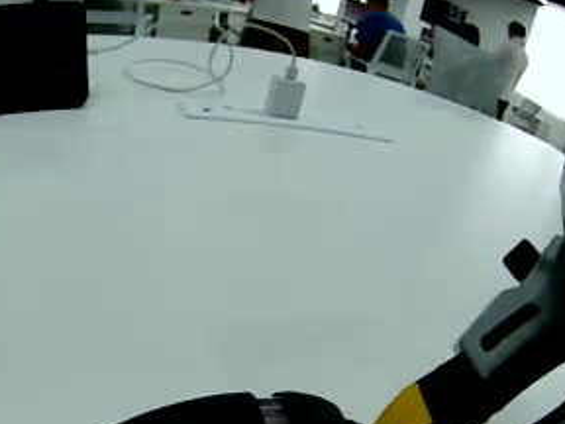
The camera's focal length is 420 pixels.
Prompt: For point (x=218, y=6) and point (x=205, y=275), how much farther from the camera is the first, in centimetres?
Response: 289

